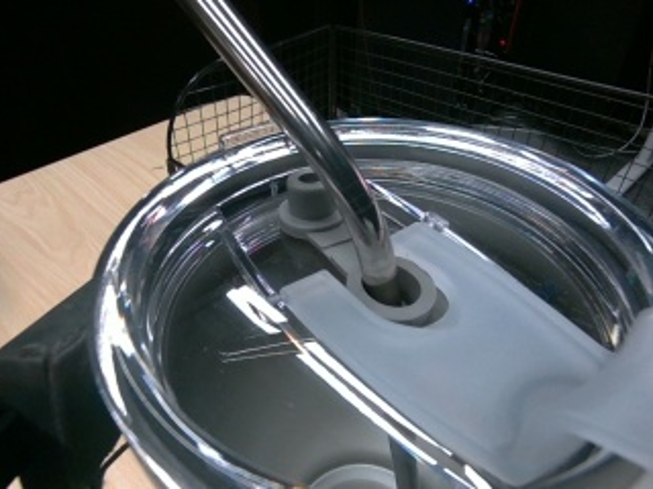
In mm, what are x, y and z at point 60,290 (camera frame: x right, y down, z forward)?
(-231, 40, 388)

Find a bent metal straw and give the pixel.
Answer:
(303, 123)

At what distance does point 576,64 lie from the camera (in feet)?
5.225

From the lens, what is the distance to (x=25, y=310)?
1.221 ft

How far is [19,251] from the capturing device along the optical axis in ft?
1.409

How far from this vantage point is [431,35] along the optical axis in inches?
64.85

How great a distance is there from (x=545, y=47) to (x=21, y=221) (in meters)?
1.832

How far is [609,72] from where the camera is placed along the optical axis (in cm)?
150.0

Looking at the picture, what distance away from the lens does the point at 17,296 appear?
15.15 inches

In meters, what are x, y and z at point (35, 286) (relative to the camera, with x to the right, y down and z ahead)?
(-0.256, 0.037, 0.394)

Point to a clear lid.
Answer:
[476,357]

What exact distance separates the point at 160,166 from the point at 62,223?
130 mm

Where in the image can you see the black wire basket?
[517,92]

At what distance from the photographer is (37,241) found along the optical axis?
441 mm

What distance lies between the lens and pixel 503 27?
5.925 ft
